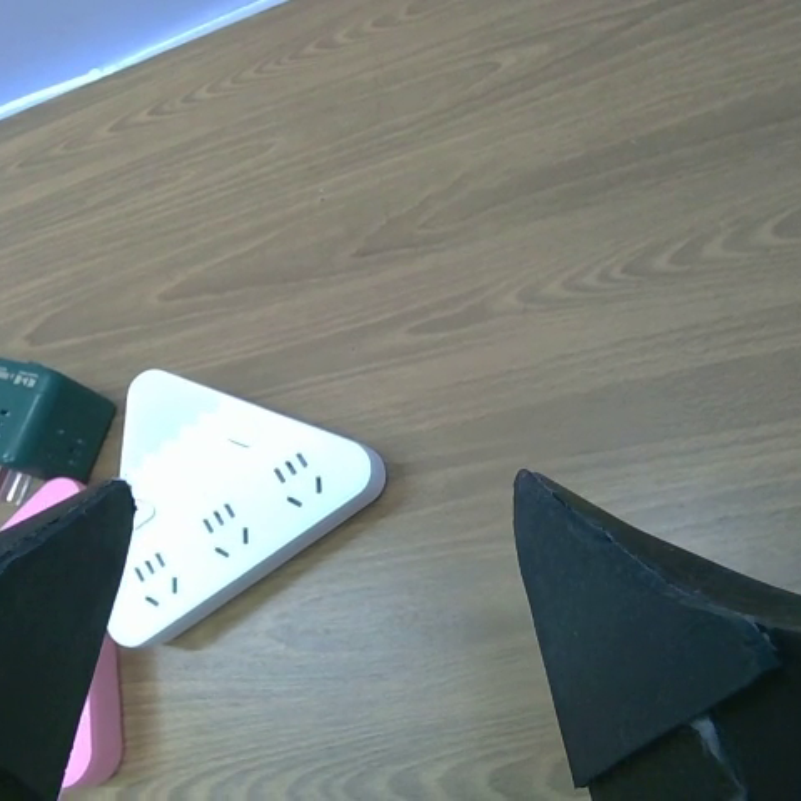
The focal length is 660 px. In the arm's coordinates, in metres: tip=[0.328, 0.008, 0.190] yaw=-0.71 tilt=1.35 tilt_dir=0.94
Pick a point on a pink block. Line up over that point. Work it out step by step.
Pink block: pixel (97, 743)
Going straight down, the gripper lands at: (471, 606)
Gap right in the picture ≈ -0.172 m
Gap up in the picture ≈ -0.053 m
Picture right, in the arm's axes = (cos(yaw), sin(yaw)) = (cos(-0.71), sin(-0.71)) = (0.758, -0.652)
Picture up, in the arm's axes = (-sin(yaw), cos(yaw)) = (0.652, 0.758)
Move = gap right × picture right + gap up × picture up = -0.172 × (0.758, -0.652) + (-0.053) × (0.652, 0.758) = (-0.165, 0.072) m
Goal = tip + move = (0.328, 0.008) + (-0.165, 0.072) = (0.163, 0.080) m
Length of the move = √((-0.165)² + 0.072²) = 0.180 m
Lined up before the move (within 0.02 m)? 0.180 ≥ 0.02, so no
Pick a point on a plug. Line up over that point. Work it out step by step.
Plug: pixel (34, 424)
Going straight down, the gripper lands at: (471, 606)
Gap right in the picture ≈ -0.210 m
Gap up in the picture ≈ 0.098 m
Picture right, in the arm's axes = (cos(yaw), sin(yaw)) = (cos(-0.71), sin(-0.71)) = (0.758, -0.652)
Picture up, in the arm's axes = (-sin(yaw), cos(yaw)) = (0.652, 0.758)
Move = gap right × picture right + gap up × picture up = -0.210 × (0.758, -0.652) + 0.098 × (0.652, 0.758) = (-0.095, 0.211) m
Goal = tip + move = (0.328, 0.008) + (-0.095, 0.211) = (0.233, 0.219) m
Length of the move = √((-0.095)² + 0.211²) = 0.231 m
Lined up before the move (within 0.02 m)? 0.231 ≥ 0.02, so no
